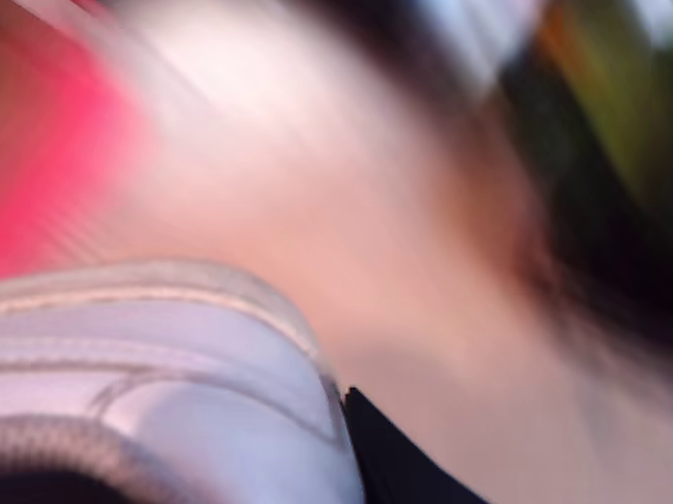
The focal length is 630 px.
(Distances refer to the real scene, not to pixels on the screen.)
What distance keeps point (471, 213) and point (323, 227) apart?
0.337 ft

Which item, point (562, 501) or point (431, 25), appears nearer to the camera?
point (562, 501)

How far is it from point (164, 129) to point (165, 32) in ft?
0.24

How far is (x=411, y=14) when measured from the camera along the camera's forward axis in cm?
47.1

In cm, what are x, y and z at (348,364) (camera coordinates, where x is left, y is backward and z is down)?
(-0.7, -38.1, 6.9)

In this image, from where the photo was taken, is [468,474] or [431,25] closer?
[468,474]

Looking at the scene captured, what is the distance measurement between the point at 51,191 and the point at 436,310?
0.25 m

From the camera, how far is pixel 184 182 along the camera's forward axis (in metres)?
0.40

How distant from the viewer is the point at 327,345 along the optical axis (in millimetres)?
383

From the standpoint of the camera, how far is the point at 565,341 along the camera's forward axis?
1.357 ft

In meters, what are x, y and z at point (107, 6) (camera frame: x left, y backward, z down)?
(0.155, -0.426, -0.166)

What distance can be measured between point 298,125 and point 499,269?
6.49 inches

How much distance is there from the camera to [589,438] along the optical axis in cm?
39.5

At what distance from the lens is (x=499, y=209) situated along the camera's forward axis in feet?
1.43

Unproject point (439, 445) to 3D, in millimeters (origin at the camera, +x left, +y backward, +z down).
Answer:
(-61, -376, 115)

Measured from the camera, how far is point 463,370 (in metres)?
0.39

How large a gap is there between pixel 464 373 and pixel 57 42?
0.33 meters

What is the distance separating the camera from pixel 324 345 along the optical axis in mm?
382

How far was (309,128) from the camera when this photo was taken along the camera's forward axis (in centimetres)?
42.9

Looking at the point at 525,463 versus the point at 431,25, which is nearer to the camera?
the point at 525,463

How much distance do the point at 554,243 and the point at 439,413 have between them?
0.469 feet
